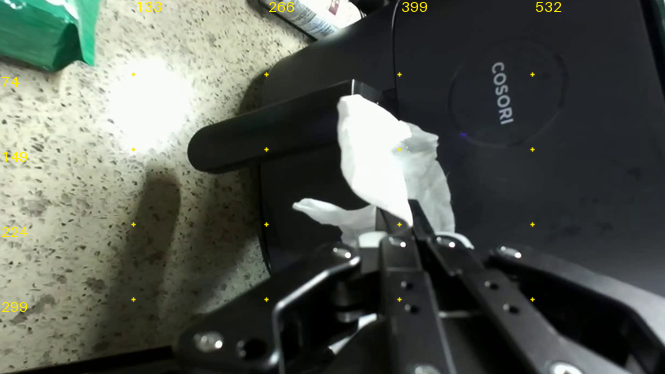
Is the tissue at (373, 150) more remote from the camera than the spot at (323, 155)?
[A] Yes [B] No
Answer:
B
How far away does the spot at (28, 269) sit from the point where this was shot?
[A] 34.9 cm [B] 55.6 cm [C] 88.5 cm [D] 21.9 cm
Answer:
D
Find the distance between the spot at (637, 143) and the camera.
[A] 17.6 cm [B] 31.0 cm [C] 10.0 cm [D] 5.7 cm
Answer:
A
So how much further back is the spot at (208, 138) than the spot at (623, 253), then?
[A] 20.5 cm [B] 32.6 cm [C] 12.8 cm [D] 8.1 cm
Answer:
D
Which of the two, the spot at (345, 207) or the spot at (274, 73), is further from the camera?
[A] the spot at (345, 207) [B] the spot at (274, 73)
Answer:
B
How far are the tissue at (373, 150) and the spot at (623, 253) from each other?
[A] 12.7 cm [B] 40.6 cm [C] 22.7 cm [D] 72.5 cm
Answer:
A
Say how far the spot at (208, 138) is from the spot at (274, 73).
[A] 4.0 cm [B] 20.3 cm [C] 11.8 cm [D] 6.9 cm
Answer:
C
